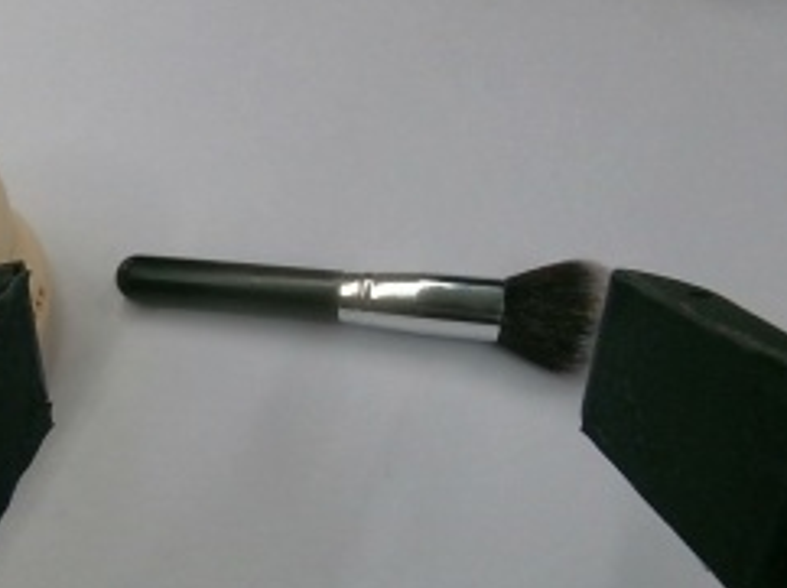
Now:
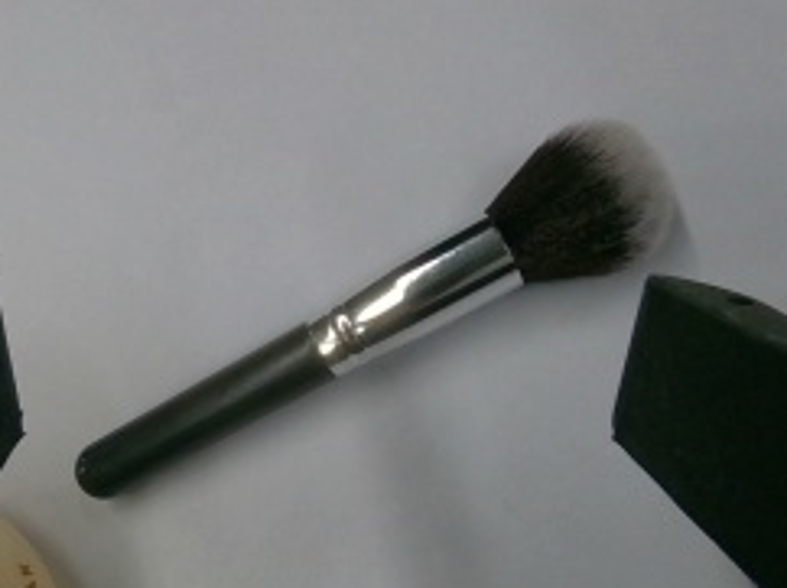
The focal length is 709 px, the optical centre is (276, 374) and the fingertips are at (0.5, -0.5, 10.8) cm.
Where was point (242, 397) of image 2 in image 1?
[268, 287]
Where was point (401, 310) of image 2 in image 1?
[410, 302]
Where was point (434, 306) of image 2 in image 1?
[433, 314]
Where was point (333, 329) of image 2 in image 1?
[357, 284]
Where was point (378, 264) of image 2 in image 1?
[409, 262]
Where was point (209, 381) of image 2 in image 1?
[251, 265]
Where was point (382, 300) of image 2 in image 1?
[401, 286]
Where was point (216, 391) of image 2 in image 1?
[252, 271]
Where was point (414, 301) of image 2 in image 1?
[422, 303]
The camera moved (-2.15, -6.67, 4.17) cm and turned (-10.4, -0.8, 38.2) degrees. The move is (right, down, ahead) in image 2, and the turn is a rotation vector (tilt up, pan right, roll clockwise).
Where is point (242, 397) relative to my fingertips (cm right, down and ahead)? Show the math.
Match in image 1: (268, 287)
Lens distortion: small
Corrected for the turn = (268, 287) rotated by (10.4, 0.8, -38.2) degrees = (181, 183)
Disparity in y = 183 − 397 = -214 px
Pixels from centre = 183 − 374 = -191 px
Depth = (focal length × move down − pixels from centre × move ahead) ÷ disparity = (709 × (-6.67) − (-191) × 4.17) ÷ (-214) = (-4729.03 − (-796.47)) ÷ (-214) = -3932.56 ÷ (-214) = 18.4 cm
Right of the camera = (x − centre x) × depth ÷ focal length = (242 − 276) × 18.4 ÷ 709 = -0.9 cm
Down from the camera = (y − centre y) × depth ÷ focal length = (397 − 374) × 18.4 ÷ 709 = 0.6 cm
Offset = (right, down, depth) − fingertips = (-0.9, 0.6, 18.4) − (0.5, -0.5, 10.8) = (-1.4, 1.1, 7.6) cm
Is that point where the fingertips would close? no
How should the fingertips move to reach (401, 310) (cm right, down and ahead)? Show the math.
Match in image 1: (410, 302)
Lens distortion: small
Corrected for the turn = (410, 302) rotated by (10.4, 0.8, -38.2) degrees = (306, 102)
Disparity in y = 102 − 310 = -208 px
Pixels from centre = 102 − 374 = -272 px
Depth = (focal length × move down − pixels from centre × move ahead) ÷ disparity = (709 × (-6.67) − (-272) × 4.17) ÷ (-208) = (-4729.03 − (-1134.24)) ÷ (-208) = -3594.79 ÷ (-208) = 17.3 cm
Right of the camera = (x − centre x) × depth ÷ focal length = (401 − 276) × 17.3 ÷ 709 = 3.1 cm
Down from the camera = (y − centre y) × depth ÷ focal length = (310 − 374) × 17.3 ÷ 709 = -1.6 cm
Offset = (right, down, depth) − fingertips = (3.1, -1.6, 17.3) − (0.5, -0.5, 10.8) = (2.6, -1.1, 6.5) cm
Is that point where the fingertips would close? no
